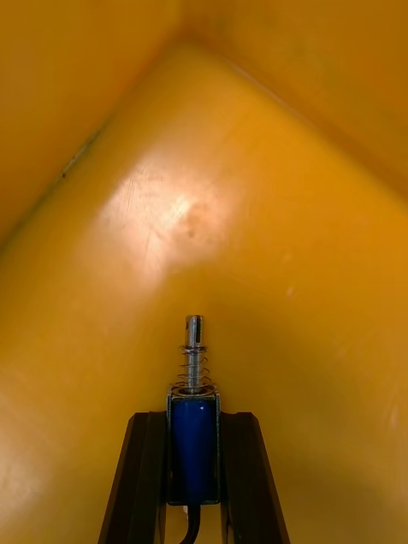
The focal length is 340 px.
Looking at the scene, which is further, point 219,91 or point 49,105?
point 219,91

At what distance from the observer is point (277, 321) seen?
111 mm

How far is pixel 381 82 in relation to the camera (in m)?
0.089

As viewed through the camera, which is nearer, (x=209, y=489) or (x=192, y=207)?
(x=209, y=489)

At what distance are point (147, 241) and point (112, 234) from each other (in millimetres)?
12

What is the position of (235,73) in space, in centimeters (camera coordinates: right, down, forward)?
(1.1, -6.9, 11.5)

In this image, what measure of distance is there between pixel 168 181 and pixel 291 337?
0.066 m

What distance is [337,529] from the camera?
0.109 metres

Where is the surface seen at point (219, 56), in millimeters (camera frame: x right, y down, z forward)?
(5, -75, 115)

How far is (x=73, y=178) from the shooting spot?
11.1 cm

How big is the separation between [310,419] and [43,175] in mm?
117

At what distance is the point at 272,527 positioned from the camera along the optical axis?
66mm

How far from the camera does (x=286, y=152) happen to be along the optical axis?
0.374ft

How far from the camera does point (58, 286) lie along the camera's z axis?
0.109 meters

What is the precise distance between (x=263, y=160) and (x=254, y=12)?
0.042m

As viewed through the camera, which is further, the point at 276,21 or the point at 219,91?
the point at 219,91

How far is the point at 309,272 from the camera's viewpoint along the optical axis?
0.113m

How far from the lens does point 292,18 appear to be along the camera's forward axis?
0.090m

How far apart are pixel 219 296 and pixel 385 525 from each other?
0.090 metres

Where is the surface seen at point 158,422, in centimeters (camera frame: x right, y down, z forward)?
(-1.3, 4.2, 9.4)

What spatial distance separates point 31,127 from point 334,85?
0.289 feet
